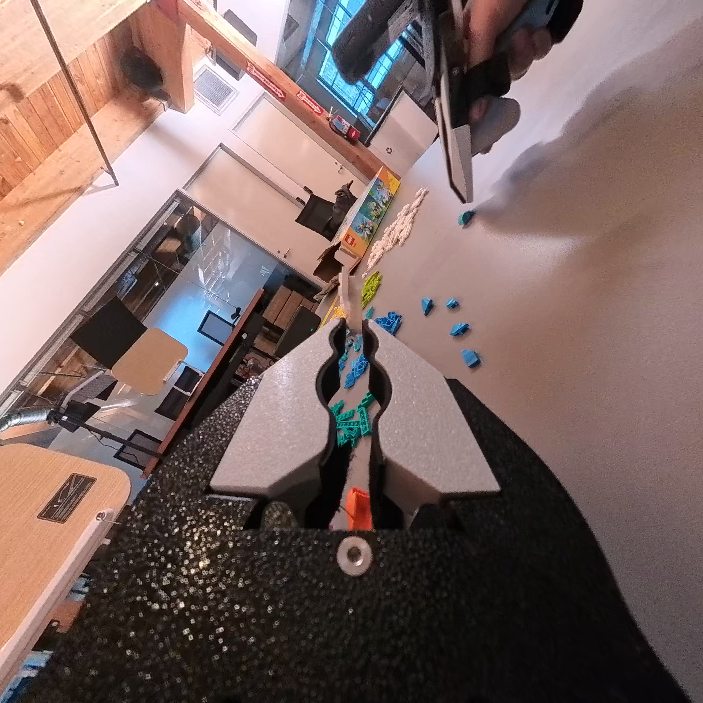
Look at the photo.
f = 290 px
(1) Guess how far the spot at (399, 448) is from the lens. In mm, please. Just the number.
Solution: 73
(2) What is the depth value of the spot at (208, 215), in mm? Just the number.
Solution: 3951
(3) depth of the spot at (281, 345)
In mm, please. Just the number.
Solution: 641
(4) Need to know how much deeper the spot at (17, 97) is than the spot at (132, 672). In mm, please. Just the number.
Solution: 2167
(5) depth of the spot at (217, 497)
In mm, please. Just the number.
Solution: 62
